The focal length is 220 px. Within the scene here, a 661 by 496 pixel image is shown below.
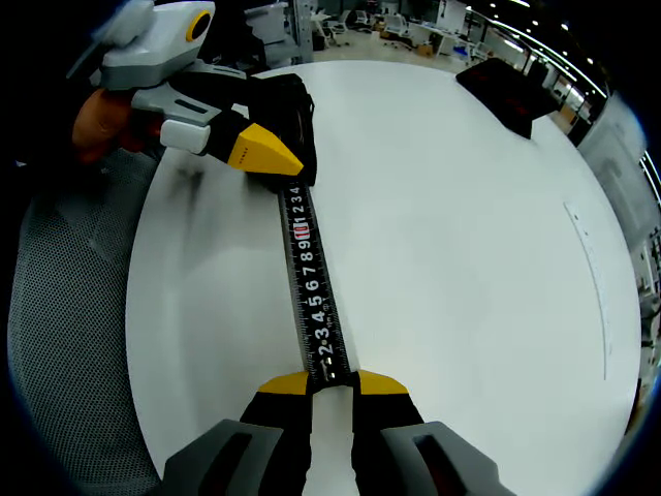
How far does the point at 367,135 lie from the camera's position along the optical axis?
8.13 inches

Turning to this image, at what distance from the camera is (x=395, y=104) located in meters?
0.235

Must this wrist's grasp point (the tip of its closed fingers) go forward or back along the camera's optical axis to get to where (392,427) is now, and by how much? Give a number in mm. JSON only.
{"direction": "back", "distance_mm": 67}

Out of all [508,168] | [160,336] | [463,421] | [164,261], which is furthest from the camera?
[508,168]

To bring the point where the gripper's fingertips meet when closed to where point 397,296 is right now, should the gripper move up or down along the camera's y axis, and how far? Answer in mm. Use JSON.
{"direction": "up", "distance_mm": 39}

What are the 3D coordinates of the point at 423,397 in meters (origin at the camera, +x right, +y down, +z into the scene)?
(0.060, 0.089, 0.117)

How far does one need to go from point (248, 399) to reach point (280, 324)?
59 millimetres

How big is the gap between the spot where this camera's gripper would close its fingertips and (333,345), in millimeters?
25

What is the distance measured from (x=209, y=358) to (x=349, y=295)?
0.113m

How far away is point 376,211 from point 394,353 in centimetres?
10.8

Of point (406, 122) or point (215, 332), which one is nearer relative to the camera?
point (215, 332)

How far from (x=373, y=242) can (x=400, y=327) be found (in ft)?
0.209

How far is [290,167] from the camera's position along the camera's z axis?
0.141m

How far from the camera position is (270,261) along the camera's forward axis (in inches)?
6.14

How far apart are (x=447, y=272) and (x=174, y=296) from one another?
0.722 feet

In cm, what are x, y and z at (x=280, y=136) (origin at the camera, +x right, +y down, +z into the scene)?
(-3.9, -9.4, 14.1)

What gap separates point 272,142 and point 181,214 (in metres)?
0.127

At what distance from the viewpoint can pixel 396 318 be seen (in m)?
0.138

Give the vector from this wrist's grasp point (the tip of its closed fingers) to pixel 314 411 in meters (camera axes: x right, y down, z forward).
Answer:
(-0.016, 0.033, -0.009)

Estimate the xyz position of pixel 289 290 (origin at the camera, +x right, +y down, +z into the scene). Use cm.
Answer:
(-3.0, 1.9, 14.7)

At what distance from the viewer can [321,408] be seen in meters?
0.117

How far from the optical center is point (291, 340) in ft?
0.442

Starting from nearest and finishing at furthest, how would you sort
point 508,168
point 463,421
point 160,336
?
point 463,421 → point 160,336 → point 508,168

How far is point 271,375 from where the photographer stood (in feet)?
0.414

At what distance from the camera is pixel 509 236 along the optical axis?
0.518 feet

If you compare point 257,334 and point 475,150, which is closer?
point 257,334

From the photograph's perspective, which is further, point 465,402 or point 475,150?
point 475,150
